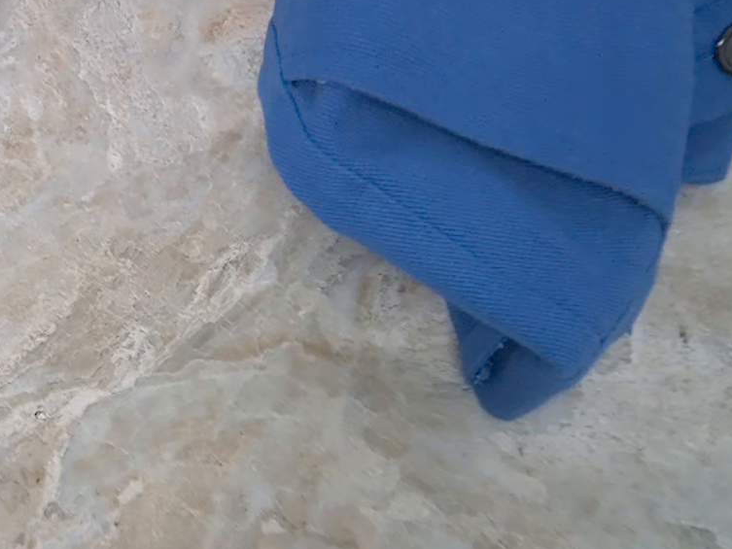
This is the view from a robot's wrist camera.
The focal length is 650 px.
> Does the spot at (690,503) lie farther from the camera than the spot at (441,36)? (Y/N)
Y
> Does the spot at (403,208) lie farther from the camera than the spot at (730,351)? (Y/N)
N
> please estimate depth for the spot at (484,514)
In millimeters, please.
247 mm
> depth of the spot at (167,257)
In millimeters, please.
269 mm
